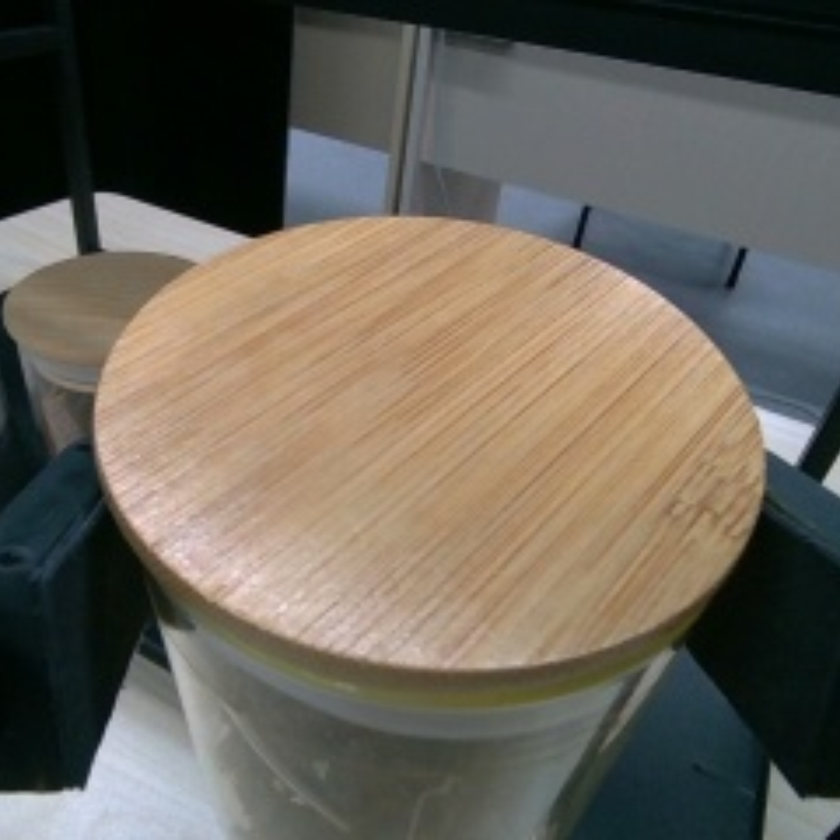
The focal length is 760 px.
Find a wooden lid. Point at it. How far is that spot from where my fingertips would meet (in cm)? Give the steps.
Where the fingertips would meet: at (395, 465), depth ≈ 11.2 cm
Wooden lid: at (425, 428), depth ≈ 7.1 cm
Forward = object depth - fingertip depth = 7.1 - 11.2 = -4.1 cm
Right of the fingertips ≈ 0.0 cm
Down from the fingertips ≈ -0.6 cm
Straight-line distance = sqrt(forward^2 + right^2 + down^2) = sqrt((-4.1)^2 + 0.0^2 + (-0.6)^2) = 4.1 cm
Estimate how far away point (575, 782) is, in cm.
7.3
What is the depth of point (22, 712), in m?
0.07
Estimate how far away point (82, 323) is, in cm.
22.3
